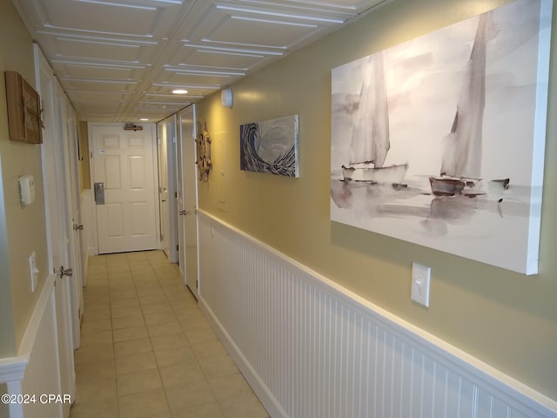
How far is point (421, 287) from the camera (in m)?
1.358
